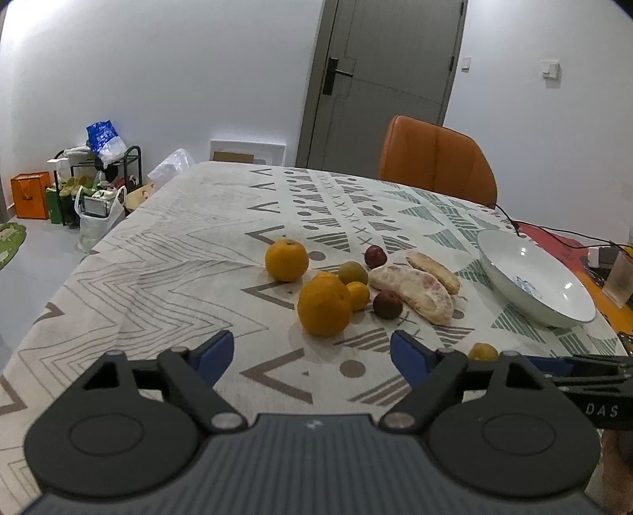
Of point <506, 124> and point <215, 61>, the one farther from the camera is point <215, 61>.
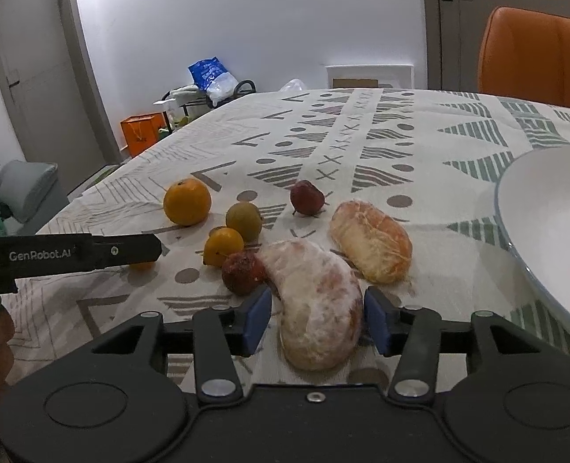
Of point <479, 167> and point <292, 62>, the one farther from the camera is point <292, 62>.
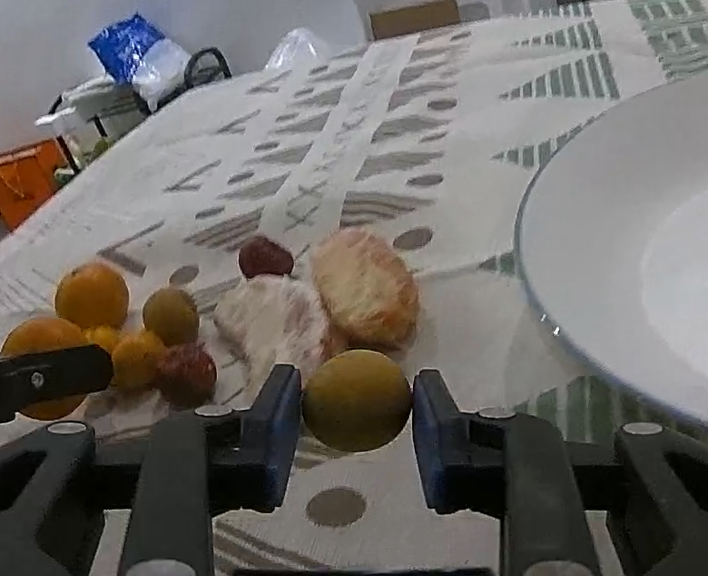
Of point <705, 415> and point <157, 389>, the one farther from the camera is point <157, 389>.
